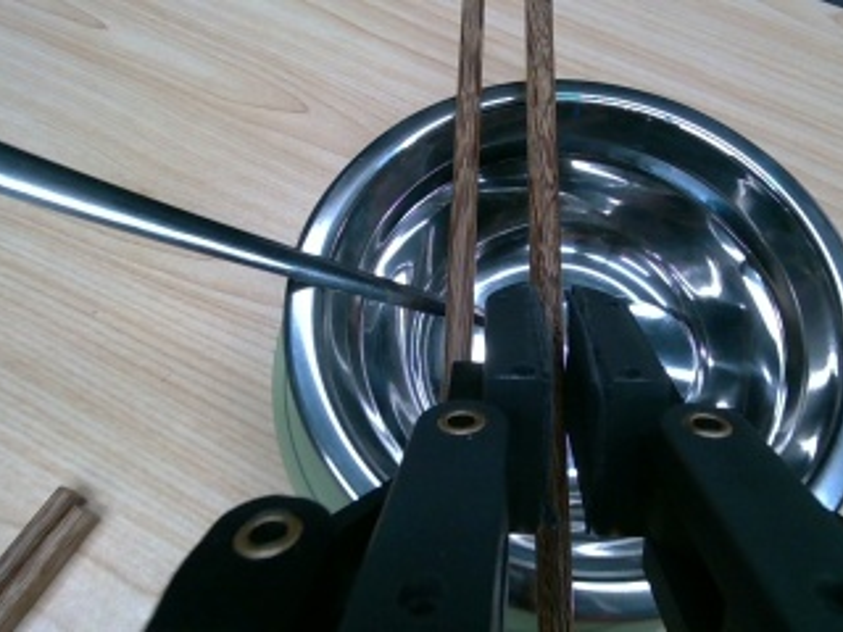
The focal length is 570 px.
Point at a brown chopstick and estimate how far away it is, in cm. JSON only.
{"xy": [35, 559], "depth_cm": 14.5}
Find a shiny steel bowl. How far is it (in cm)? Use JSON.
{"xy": [702, 238], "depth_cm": 16.6}
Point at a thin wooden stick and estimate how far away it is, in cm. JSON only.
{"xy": [470, 96], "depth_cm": 14.4}
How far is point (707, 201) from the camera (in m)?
0.163
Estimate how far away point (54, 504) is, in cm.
15.0
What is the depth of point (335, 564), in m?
0.061
